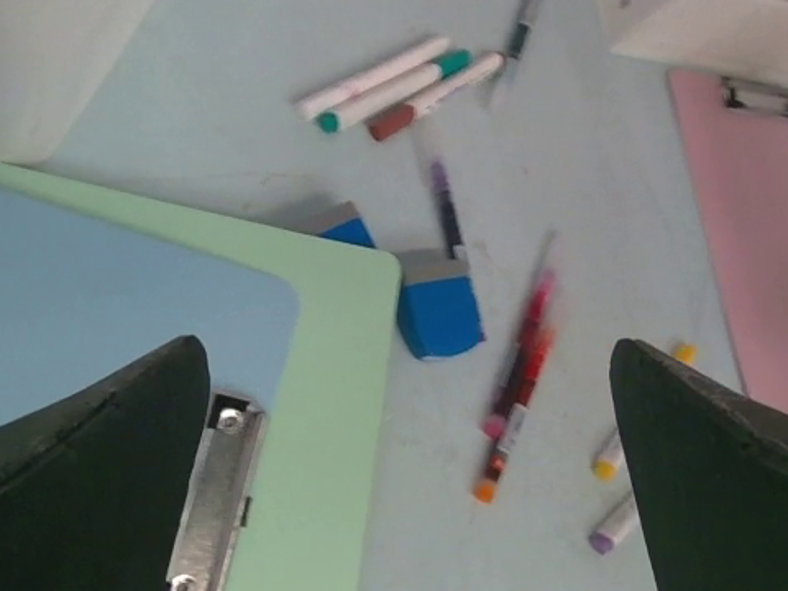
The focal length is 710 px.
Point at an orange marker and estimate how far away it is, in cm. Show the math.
Pixel: (503, 448)
Edges: (481, 502), (549, 328)
Apparent span = sqrt((549 - 481)^2 + (502 - 328)^2) = 187 px
Actual span: about 11.4 cm
Depth = focal length * actual span / apparent span = 710 * 11.4 / 187 = 43.3 cm
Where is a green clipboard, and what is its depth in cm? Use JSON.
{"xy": [294, 577], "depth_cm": 32.8}
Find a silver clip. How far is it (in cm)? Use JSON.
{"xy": [217, 508], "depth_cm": 31.5}
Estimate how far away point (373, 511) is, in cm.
36.0
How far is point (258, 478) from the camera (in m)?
0.33
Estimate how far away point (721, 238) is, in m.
0.54
